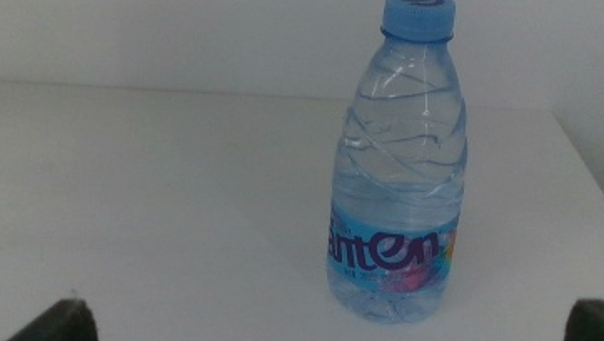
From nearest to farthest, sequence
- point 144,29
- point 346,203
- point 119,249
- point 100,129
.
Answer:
point 346,203 → point 119,249 → point 100,129 → point 144,29

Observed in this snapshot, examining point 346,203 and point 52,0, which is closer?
point 346,203

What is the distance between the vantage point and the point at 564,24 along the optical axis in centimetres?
61.3

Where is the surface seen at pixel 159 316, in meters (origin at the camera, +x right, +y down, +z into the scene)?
(-0.075, 0.077, 0.397)

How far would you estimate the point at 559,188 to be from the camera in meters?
0.543

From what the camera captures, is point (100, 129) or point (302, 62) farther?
point (302, 62)

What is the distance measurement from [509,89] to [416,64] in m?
0.329

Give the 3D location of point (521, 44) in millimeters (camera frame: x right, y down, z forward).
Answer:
(180, -104, 622)

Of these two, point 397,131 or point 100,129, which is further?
point 100,129

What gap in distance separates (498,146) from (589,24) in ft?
0.417

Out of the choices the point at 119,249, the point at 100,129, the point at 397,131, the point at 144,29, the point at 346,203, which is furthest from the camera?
the point at 144,29

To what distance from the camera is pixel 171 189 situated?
0.506 m

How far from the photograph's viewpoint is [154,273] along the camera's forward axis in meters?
0.428

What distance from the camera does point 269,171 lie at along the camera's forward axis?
0.539m

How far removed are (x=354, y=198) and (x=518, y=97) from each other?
0.330 meters

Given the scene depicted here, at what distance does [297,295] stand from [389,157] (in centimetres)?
10.9

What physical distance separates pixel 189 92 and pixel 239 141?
0.097 meters

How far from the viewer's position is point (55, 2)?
610 mm

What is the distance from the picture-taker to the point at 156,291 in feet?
1.359

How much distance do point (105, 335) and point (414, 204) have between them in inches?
6.57

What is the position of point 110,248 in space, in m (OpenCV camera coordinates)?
(-0.113, 0.046, 0.445)

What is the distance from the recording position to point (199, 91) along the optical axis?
25.64 inches

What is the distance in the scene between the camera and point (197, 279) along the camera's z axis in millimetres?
426
